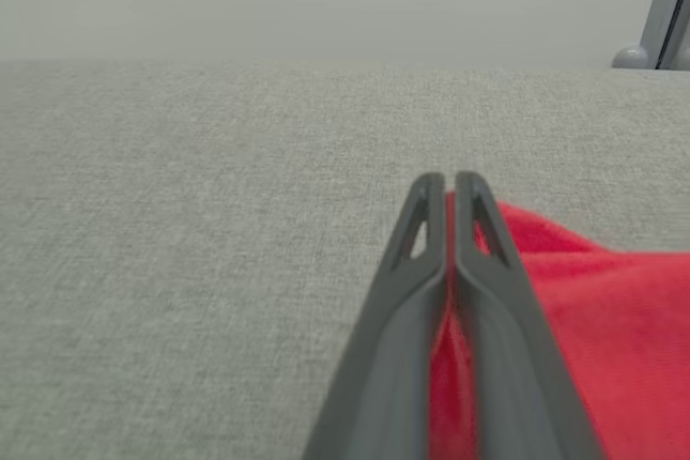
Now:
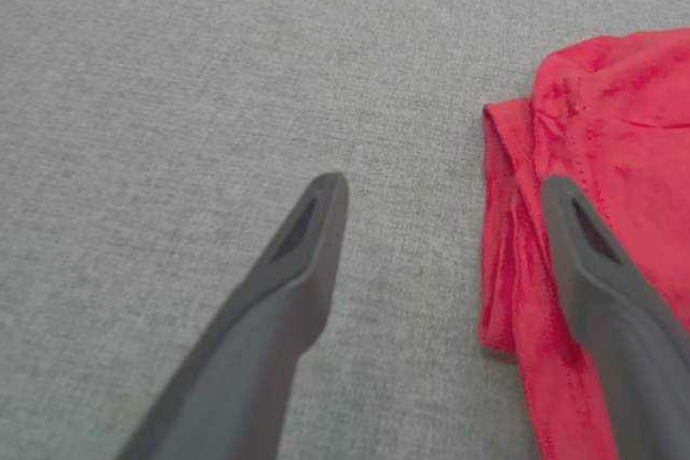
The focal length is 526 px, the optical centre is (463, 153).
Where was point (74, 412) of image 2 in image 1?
out of view
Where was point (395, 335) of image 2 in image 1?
out of view
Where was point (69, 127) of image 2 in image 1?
out of view
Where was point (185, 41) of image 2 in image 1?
out of view
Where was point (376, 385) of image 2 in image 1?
out of view
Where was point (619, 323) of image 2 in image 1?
on the gripper
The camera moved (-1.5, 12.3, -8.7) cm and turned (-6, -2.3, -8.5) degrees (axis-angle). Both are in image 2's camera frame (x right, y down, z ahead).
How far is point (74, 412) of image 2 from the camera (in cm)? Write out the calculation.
Same point in image 1: out of view, so can't triangulate
Estimated depth ~ 10.8 cm
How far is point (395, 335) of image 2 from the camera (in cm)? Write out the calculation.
Same point in image 1: out of view, so can't triangulate
Estimated depth ~ 12.5 cm
